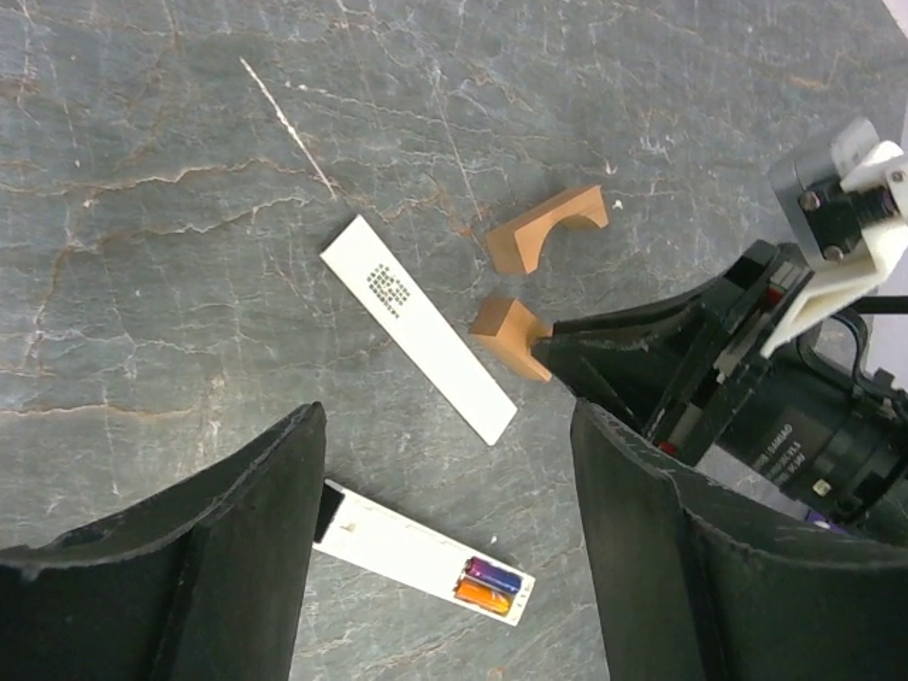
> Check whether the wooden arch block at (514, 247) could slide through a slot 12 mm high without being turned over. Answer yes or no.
No.
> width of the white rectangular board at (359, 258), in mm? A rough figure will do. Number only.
29
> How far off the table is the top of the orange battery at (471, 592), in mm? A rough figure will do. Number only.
23
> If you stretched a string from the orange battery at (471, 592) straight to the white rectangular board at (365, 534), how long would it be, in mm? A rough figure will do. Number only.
83
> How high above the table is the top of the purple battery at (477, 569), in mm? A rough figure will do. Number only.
23
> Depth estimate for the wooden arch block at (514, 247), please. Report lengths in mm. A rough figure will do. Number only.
330
